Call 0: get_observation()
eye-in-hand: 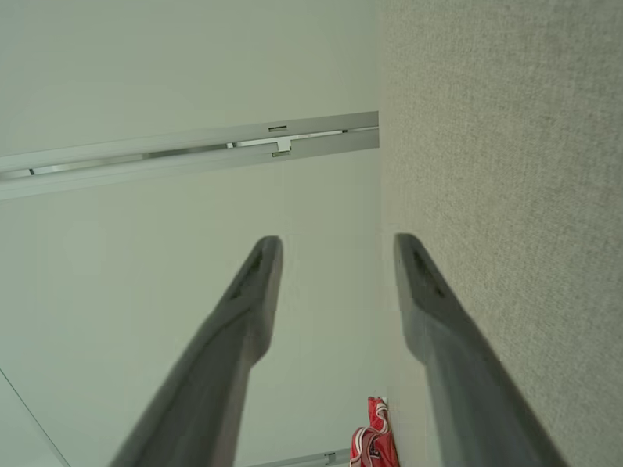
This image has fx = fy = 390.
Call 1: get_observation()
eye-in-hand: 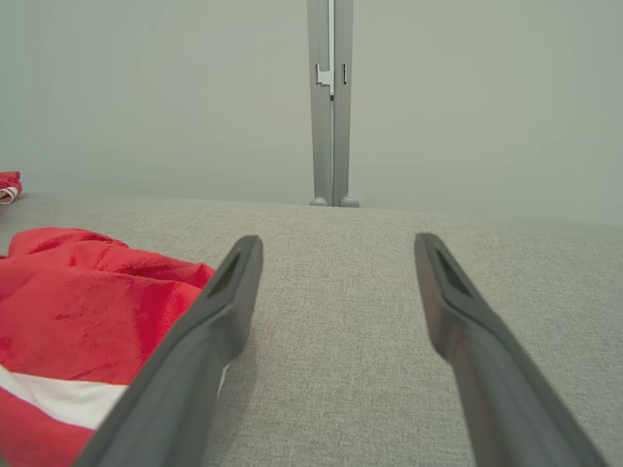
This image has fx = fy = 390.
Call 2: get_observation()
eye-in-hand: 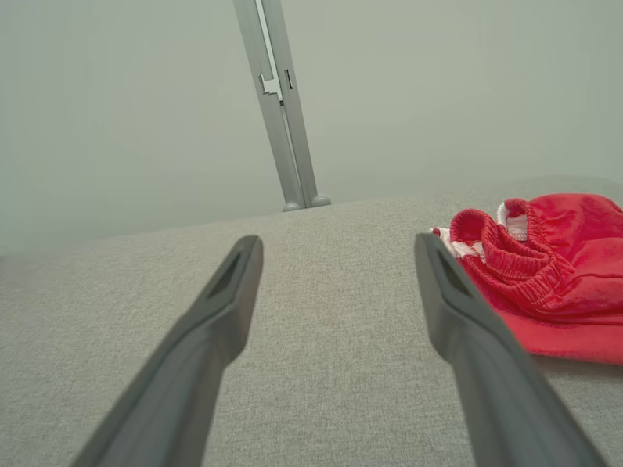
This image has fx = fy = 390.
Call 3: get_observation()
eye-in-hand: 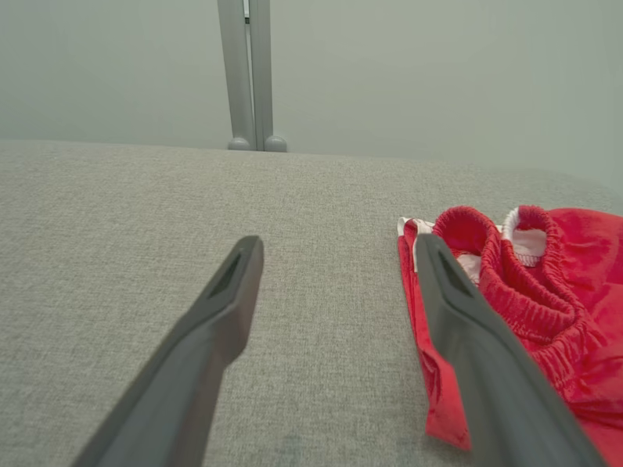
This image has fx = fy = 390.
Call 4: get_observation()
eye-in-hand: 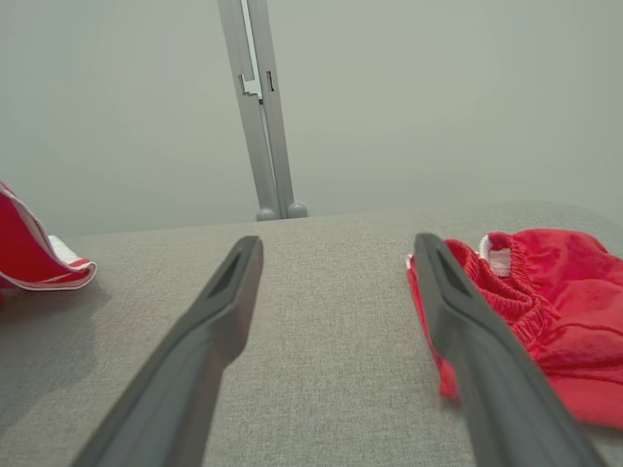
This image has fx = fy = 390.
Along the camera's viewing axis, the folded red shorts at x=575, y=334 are 20.8 cm out.
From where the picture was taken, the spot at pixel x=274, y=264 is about 36.1 cm away.
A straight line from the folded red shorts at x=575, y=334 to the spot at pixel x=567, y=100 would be 58.7 cm long.
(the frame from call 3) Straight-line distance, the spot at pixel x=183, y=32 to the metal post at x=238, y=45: 7.7 cm.
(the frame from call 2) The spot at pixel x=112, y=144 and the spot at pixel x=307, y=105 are 35.8 cm apart.
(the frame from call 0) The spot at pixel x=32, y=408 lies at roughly 82.3 cm from the camera.
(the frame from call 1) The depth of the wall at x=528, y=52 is 56.4 cm.
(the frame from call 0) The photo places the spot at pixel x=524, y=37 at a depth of 13.5 cm.
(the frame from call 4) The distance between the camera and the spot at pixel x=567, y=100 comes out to 62.7 cm.
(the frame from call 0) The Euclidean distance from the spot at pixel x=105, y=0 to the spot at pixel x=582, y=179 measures 64.3 cm.
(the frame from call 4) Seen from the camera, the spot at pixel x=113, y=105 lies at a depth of 62.1 cm.
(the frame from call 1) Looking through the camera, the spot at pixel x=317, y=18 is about 58.4 cm away.
